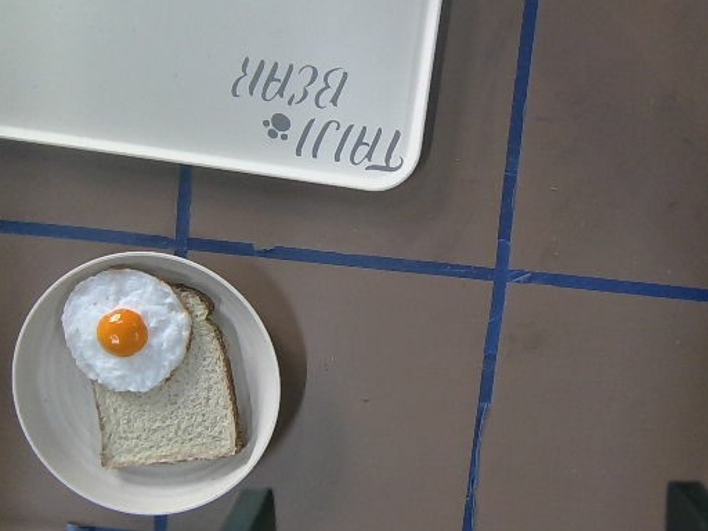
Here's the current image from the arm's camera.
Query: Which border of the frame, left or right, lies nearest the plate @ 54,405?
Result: left
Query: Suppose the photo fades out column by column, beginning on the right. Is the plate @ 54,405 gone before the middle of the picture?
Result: no
